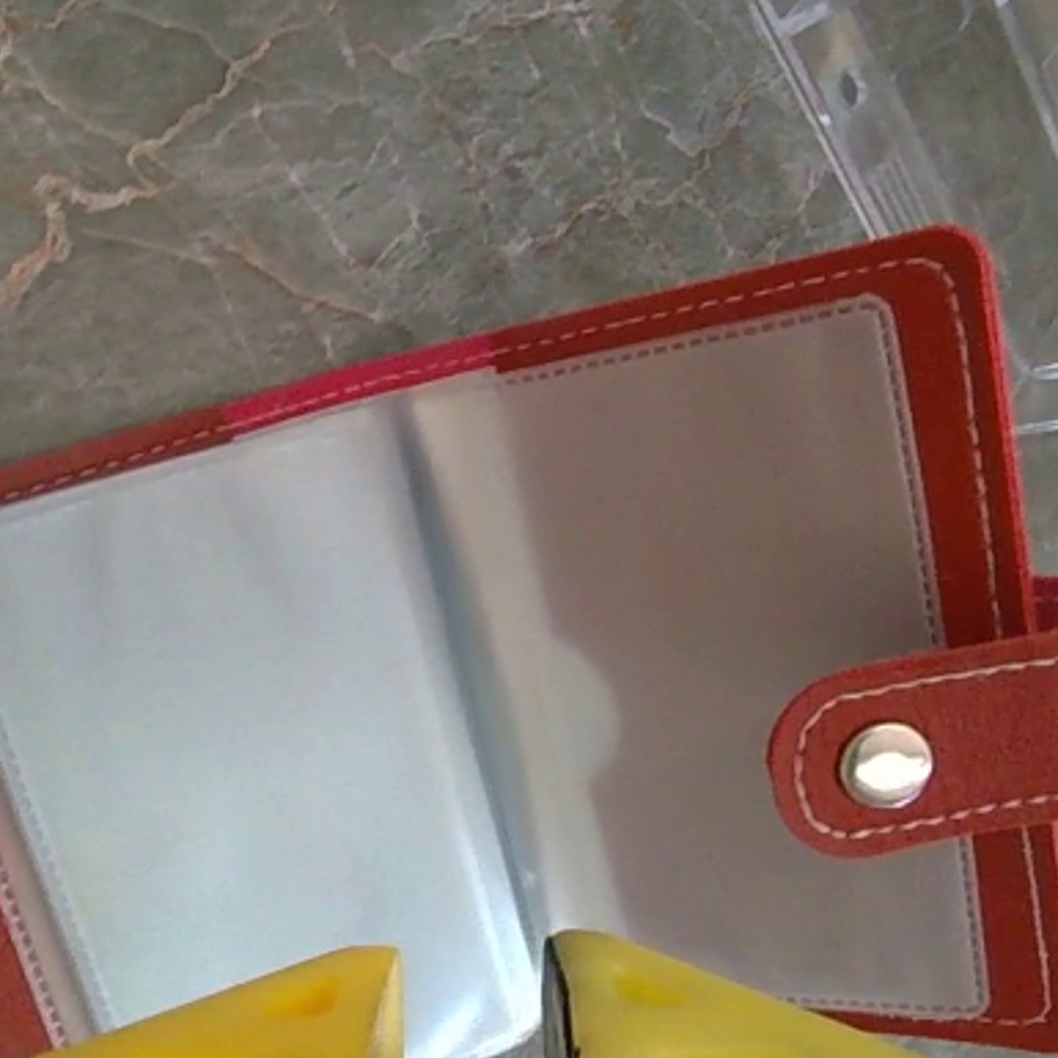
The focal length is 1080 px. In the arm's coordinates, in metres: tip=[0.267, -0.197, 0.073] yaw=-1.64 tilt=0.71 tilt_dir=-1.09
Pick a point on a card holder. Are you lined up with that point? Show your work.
Card holder: at (419, 726)
Spot straight below the gripper: (239, 839)
Error right in the image ≈ 0.025 m
Error up in the image ≈ 0.012 m
Image right, in the arm's axes = (cos(yaw), sin(yaw)) = (cos(-1.64), sin(-1.64)) = (-0.069, -0.998)
Image up, in the arm's axes = (-sin(yaw), cos(yaw)) = (0.998, -0.069)
Move = error right * image right + error up * image up = 0.025 * (-0.069, -0.998) + 0.012 * (0.998, -0.069) = (0.010, -0.026) m
Goal = tip + move = (0.267, -0.197) + (0.010, -0.026) = (0.277, -0.223) m
Length of the move = sqrt(0.010^2 + (-0.026)^2) = 0.028 m
Lined up (within 0.02 m)? 0.028 >= 0.02, so no
